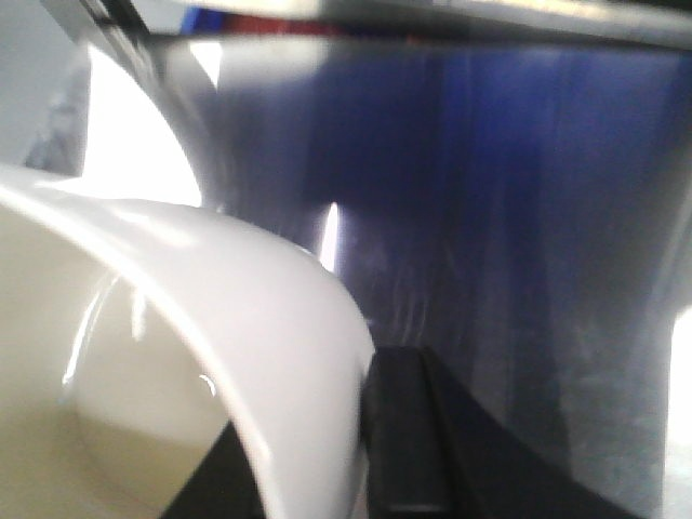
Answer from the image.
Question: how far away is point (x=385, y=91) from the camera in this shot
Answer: 42.9 cm

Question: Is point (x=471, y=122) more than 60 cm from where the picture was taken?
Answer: no

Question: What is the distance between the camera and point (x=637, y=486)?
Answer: 28.3 cm

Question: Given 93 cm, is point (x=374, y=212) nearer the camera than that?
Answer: yes

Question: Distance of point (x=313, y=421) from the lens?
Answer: 8.4 cm

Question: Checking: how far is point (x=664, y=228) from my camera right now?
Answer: 34.3 cm

